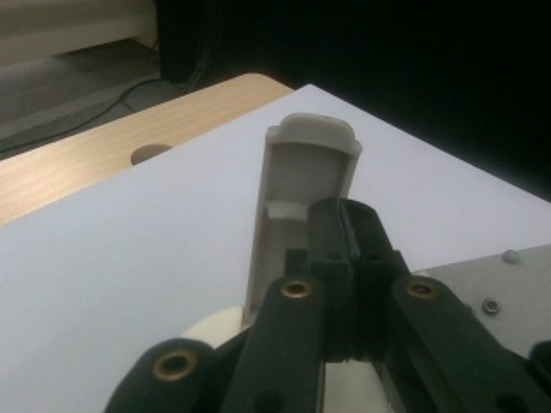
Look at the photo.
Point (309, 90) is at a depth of 20.8 inches.
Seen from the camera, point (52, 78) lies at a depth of 69.7 inches.
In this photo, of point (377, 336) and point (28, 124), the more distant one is point (28, 124).
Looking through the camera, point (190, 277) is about 11.1 inches away.
